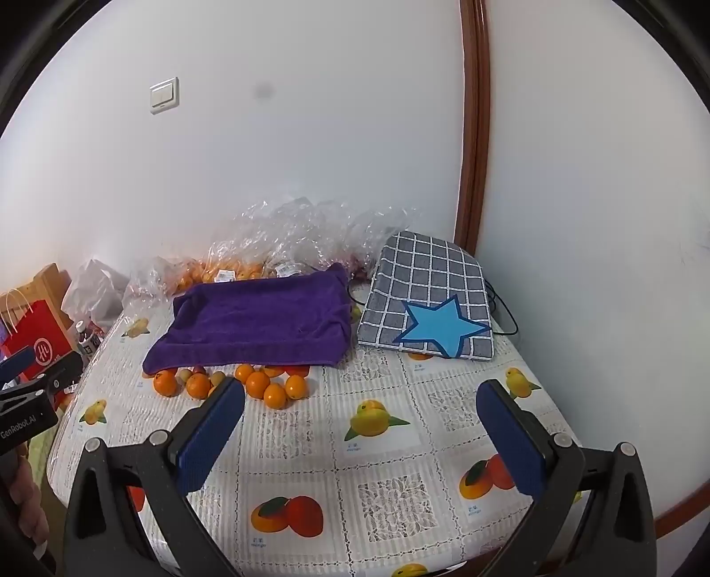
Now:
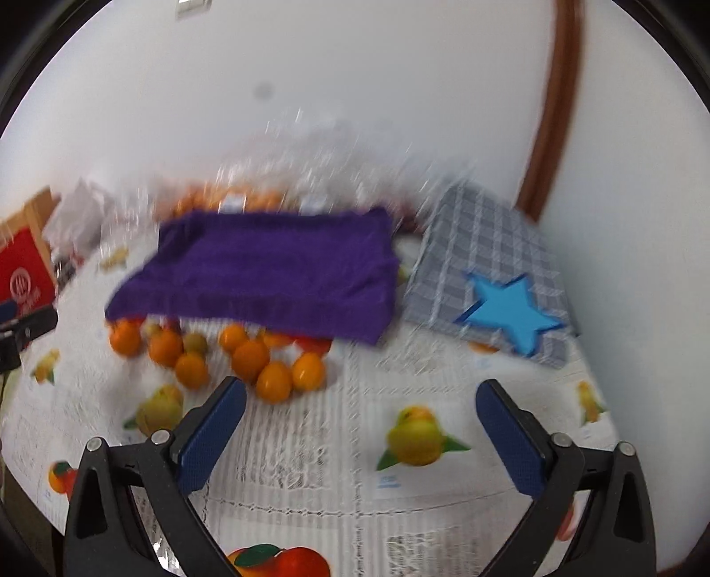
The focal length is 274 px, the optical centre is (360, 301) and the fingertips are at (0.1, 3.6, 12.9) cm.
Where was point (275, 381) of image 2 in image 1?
[274, 394]
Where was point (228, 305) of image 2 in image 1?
[237, 352]
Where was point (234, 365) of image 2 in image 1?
[247, 389]
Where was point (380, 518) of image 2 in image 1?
[350, 471]
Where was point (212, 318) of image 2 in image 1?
[227, 363]
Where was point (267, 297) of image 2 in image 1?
[263, 343]
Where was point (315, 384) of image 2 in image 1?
[301, 394]
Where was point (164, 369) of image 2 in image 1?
[198, 400]
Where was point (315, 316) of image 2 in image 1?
[296, 352]
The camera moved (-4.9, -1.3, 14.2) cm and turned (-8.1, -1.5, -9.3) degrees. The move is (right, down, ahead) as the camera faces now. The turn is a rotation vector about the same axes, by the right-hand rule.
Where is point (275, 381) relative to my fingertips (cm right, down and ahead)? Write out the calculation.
Same point in image 1: (274, 394)
Lens distortion: too large to triangulate
Depth by eye ≈ 22.4 cm
Right of the camera ≈ -7.4 cm
Down from the camera ≈ 7.0 cm
Offset = (right, down, depth) - fingertips = (-7.4, 7.0, 22.4) - (0.1, 3.6, 12.9) = (-7.5, 3.4, 9.5) cm
Between the fingers? no
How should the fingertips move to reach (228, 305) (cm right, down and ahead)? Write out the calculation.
Same point in image 1: (237, 352)
Lens distortion: too large to triangulate
Depth by eye ≈ 27.8 cm
Right of the camera ≈ -14.6 cm
Down from the camera ≈ 0.4 cm
Offset = (right, down, depth) - fingertips = (-14.6, 0.4, 27.8) - (0.1, 3.6, 12.9) = (-14.7, -3.2, 14.9) cm
Between the fingers? no
